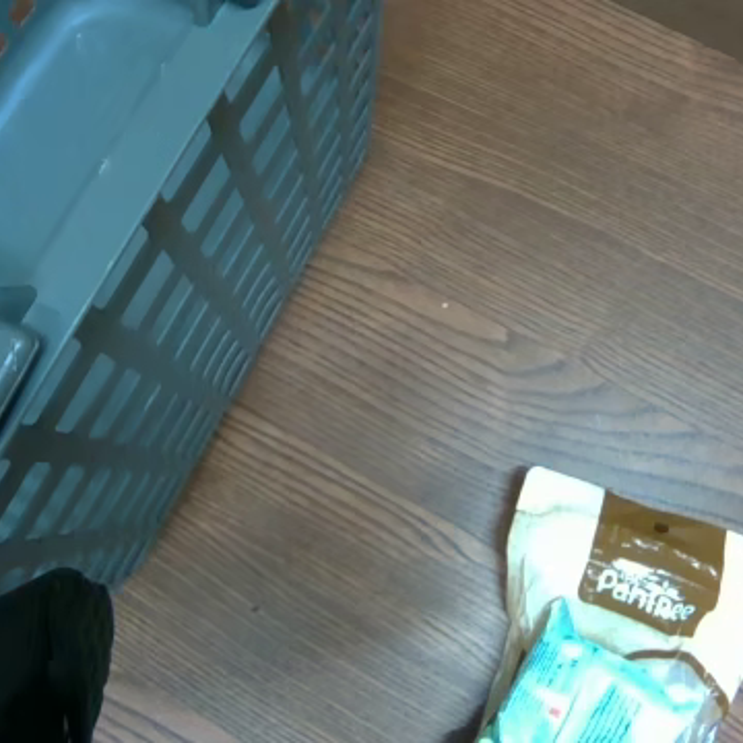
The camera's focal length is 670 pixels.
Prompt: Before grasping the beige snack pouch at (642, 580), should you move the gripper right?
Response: yep

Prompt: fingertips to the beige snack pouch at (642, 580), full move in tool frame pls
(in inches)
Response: right 4.6 inches, down 7.2 inches, forward 7.9 inches

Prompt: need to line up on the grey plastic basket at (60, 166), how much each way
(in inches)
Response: left 9.2 inches, up 0.1 inches

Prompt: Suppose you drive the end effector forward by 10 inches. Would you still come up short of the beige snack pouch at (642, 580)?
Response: nope

